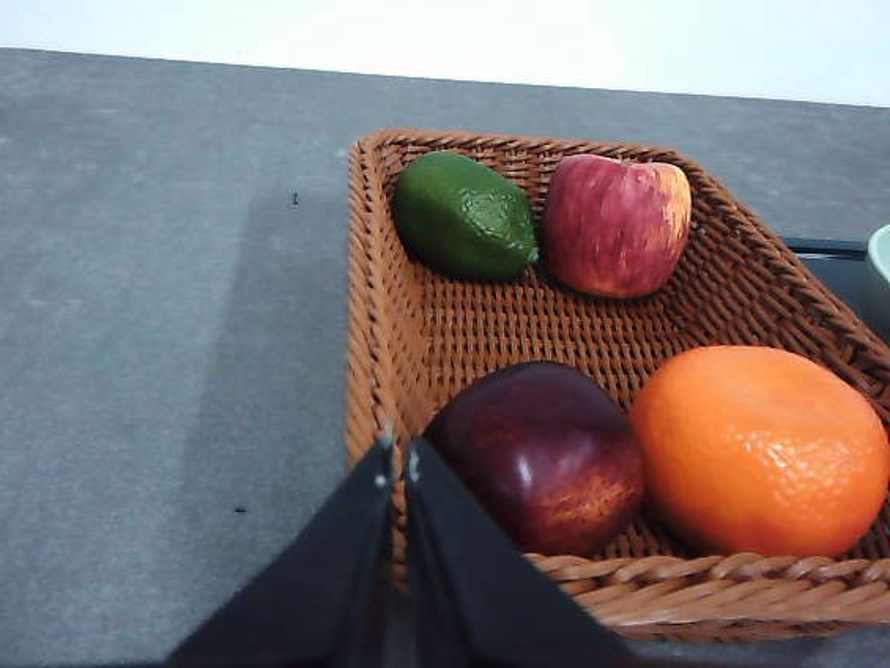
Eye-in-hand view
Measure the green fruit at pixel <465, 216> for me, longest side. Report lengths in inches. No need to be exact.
3 in.
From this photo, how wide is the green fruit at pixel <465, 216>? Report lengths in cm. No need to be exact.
6 cm.
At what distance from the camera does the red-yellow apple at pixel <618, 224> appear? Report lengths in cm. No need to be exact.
33 cm.
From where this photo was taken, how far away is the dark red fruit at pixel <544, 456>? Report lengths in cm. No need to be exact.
20 cm.
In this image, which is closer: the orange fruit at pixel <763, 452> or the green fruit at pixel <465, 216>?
The orange fruit.
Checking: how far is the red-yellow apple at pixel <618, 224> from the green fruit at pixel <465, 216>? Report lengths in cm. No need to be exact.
7 cm.
